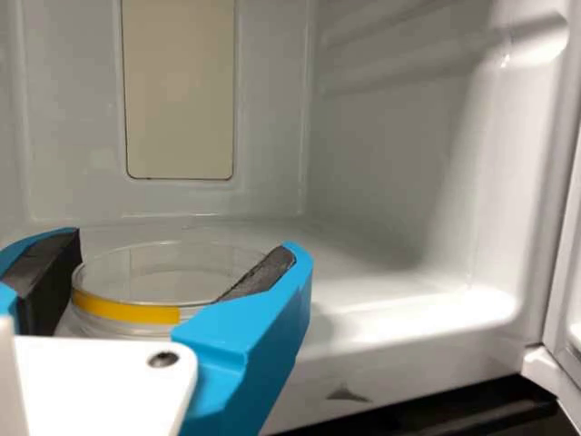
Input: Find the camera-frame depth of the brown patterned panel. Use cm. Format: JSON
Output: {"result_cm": null}
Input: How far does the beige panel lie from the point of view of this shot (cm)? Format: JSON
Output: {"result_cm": 29.1}
